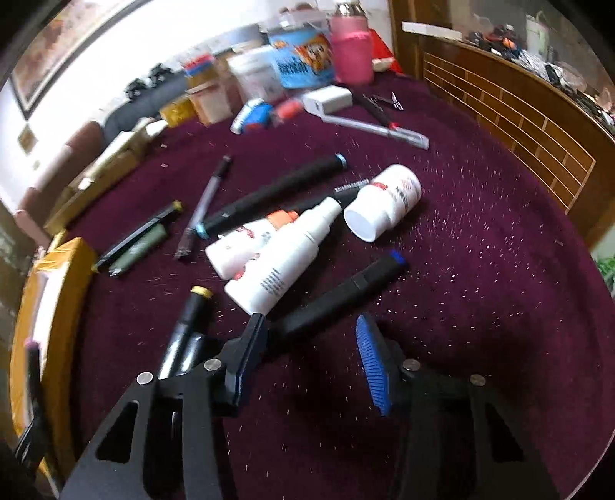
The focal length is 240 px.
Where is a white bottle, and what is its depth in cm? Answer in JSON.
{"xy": [257, 289], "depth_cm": 12.7}
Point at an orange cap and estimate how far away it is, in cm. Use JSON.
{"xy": [280, 217], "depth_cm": 16.4}
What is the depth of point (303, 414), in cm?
11.1
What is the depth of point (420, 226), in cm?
16.3
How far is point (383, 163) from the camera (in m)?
0.208
